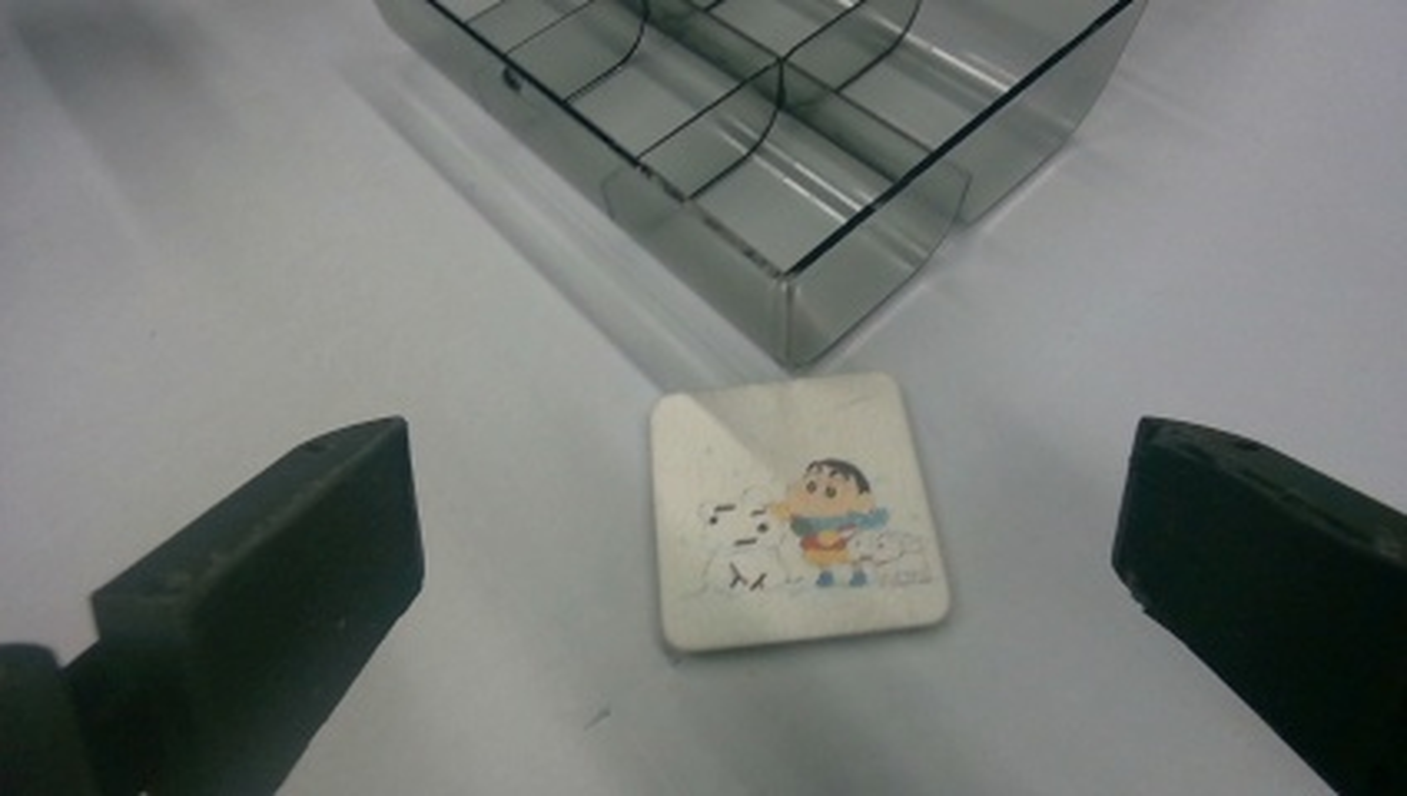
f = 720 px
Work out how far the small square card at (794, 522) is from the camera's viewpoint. The camera is 15.6 centimetres from the small square card at (794, 522).
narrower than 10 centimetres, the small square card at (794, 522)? yes
